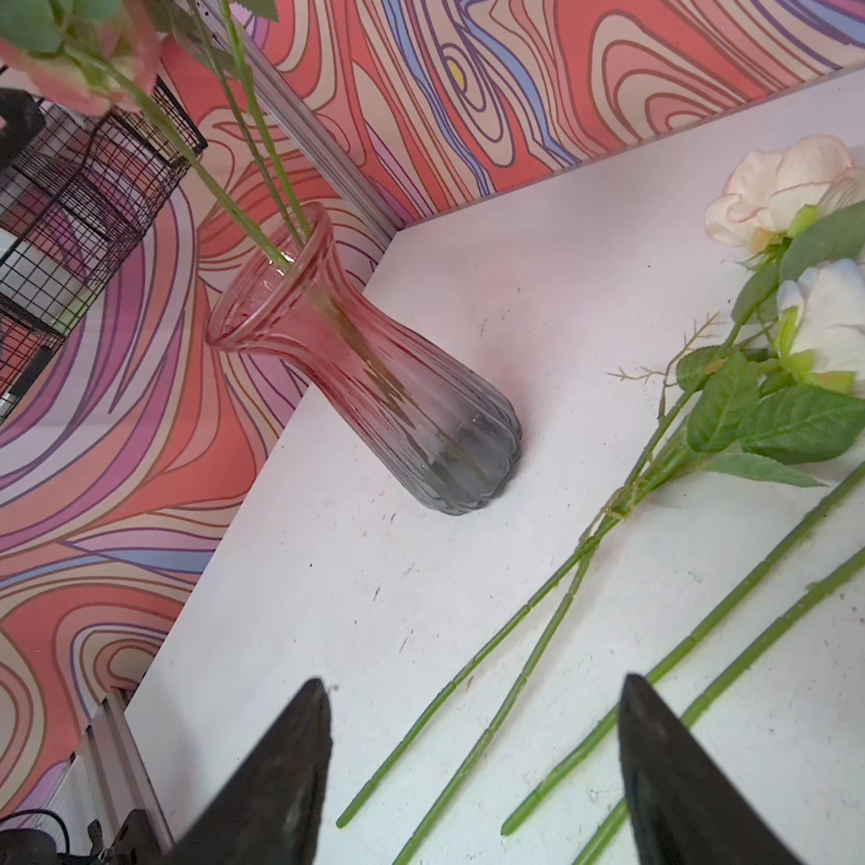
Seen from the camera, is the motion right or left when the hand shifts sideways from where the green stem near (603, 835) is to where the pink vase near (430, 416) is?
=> left
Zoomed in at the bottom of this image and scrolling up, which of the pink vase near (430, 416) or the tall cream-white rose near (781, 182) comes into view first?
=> the pink vase
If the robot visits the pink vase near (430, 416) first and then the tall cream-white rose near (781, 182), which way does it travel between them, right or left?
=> right
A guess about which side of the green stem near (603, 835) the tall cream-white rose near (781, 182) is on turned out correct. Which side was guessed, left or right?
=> right
